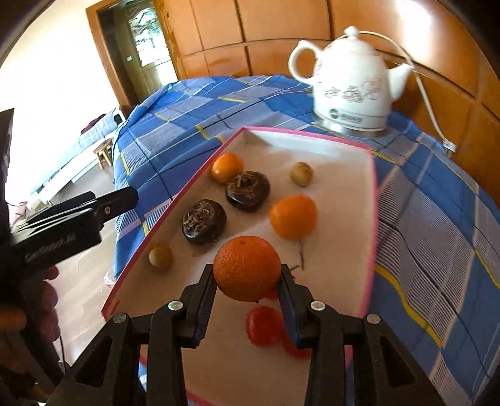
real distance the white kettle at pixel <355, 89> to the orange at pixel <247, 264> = 28.9 cm
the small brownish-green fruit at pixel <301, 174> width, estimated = 2.4 cm
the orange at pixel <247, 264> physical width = 3.6 cm
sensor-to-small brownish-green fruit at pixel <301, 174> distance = 19.4 cm
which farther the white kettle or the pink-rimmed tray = The white kettle
